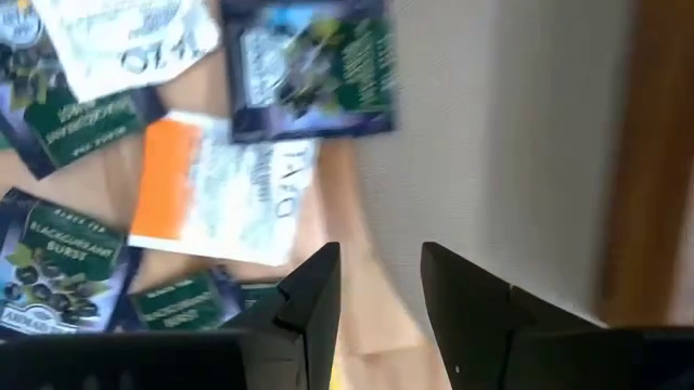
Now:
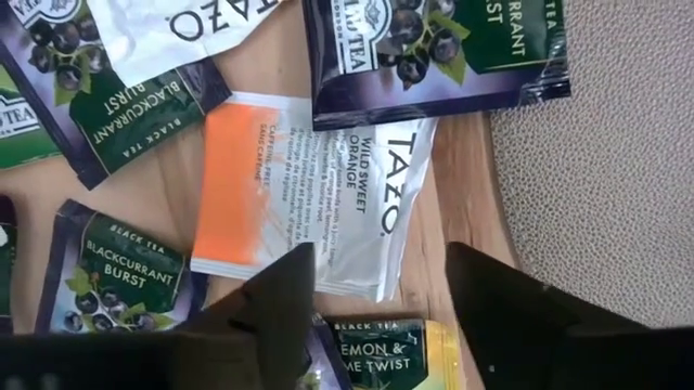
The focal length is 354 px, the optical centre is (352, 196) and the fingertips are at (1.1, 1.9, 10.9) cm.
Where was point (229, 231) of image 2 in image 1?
[162, 214]
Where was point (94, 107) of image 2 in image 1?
[48, 115]
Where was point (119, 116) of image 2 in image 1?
[70, 124]
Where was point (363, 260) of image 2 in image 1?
[265, 236]
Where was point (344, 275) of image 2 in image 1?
[250, 247]
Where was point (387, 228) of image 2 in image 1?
[281, 213]
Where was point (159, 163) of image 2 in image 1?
[104, 161]
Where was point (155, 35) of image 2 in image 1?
[108, 66]
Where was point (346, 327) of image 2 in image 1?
[250, 286]
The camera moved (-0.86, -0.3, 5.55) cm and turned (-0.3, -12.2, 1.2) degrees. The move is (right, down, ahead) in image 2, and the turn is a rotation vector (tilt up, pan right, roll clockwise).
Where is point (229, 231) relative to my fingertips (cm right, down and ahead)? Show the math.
Match in image 1: (162, 214)
Lens distortion: small
Corrected for the turn = (162, 214) rotated by (0.3, 12.2, -1.2) degrees = (251, 214)
Shift in x = 251 - 229 = 22 px
Pixels from centre = 251 - 352 = -101 px
Depth = (focal length · move right - pixels from centre · move ahead) / shift = (354 · (-0.86) - (-101) · 5.55) / 22 = (-304.44 - (-560.55)) / 22 = 256.11 / 22 = 11.6 cm
Right of the camera = (x - centre x) · depth / focal length = (229 - 352) · 11.6 / 354 = -4.0 cm
Down from the camera = (y - centre y) · depth / focal length = (231 - 196) · 11.6 / 354 = 1.1 cm
From the fingertips = (right, down, depth) - fingertips = (-4.0, 1.1, 11.6) - (1.1, 1.9, 10.9) = (-5.1, -0.8, 0.7) cm
Would closing now pinch that exact spot? no
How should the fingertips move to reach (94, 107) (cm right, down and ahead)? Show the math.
Match in image 1: (48, 115)
Lens distortion: small
Corrected for the turn = (48, 115) rotated by (0.3, 12.2, -1.2) degrees = (159, 129)
Shift in x = 159 - 94 = 65 px
Pixels from centre = 159 - 352 = -193 px
Depth = (focal length · move right - pixels from centre · move ahead) / shift = (354 · (-0.86) - (-193) · 5.55) / 65 = (-304.44 - (-1071.15)) / 65 = 766.71 / 65 = 11.8 cm
Right of the camera = (x - centre x) · depth / focal length = (94 - 352) · 11.8 / 354 = -8.6 cm
Down from the camera = (y - centre y) · depth / focal length = (107 - 196) · 11.8 / 354 = -3.0 cm
From the fingertips = (right, down, depth) - fingertips = (-8.6, -3.0, 11.8) - (1.1, 1.9, 10.9) = (-9.7, -4.9, 0.9) cm
Would closing now pinch that exact spot? no
